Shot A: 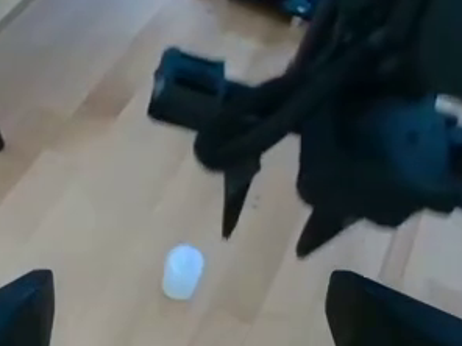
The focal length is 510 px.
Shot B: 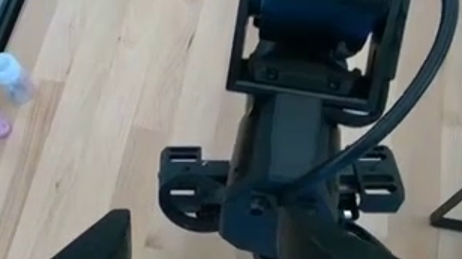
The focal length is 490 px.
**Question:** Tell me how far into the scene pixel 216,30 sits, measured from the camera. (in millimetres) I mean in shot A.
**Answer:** 695 mm.

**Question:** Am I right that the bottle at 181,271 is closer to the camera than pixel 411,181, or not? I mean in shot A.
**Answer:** No.

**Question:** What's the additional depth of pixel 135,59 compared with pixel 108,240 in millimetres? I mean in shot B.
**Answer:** 500 mm.

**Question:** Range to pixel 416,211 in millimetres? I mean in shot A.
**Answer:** 210 mm.

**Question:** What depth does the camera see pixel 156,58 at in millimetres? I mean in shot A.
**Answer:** 647 mm.

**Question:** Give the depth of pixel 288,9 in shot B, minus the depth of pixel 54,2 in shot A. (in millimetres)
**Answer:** -423 mm.

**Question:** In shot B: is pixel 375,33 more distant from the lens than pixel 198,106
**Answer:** No.

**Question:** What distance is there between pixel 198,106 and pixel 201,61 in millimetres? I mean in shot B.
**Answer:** 60 mm.

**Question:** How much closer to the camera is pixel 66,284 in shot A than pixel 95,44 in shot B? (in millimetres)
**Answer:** 129 mm.

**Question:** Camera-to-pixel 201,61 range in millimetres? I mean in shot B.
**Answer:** 583 mm.

